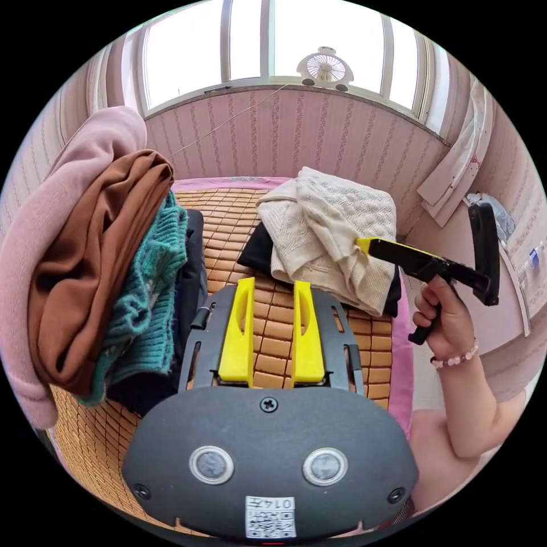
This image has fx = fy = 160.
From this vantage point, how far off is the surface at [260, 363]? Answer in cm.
The surface at [260, 363] sits about 21.5 cm away.
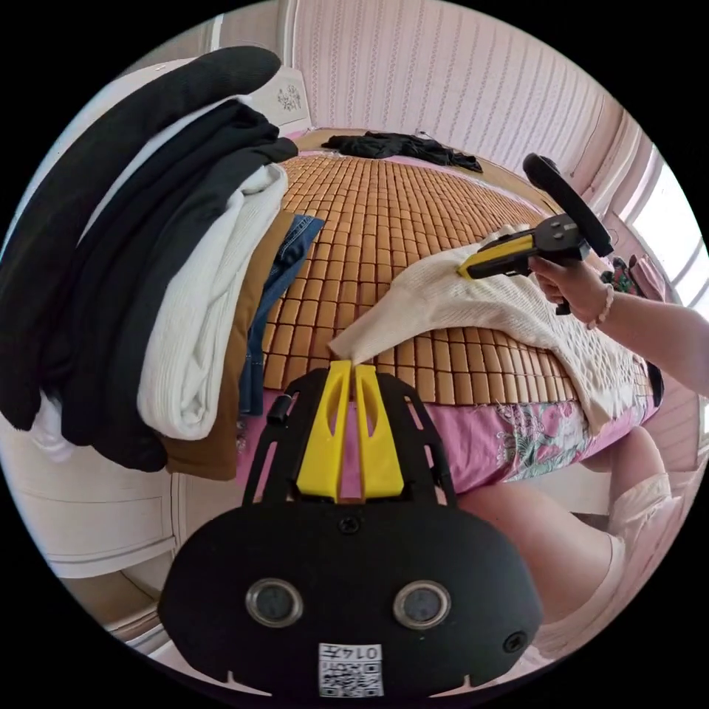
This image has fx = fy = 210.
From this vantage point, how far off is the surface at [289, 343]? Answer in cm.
The surface at [289, 343] sits about 23.8 cm away.
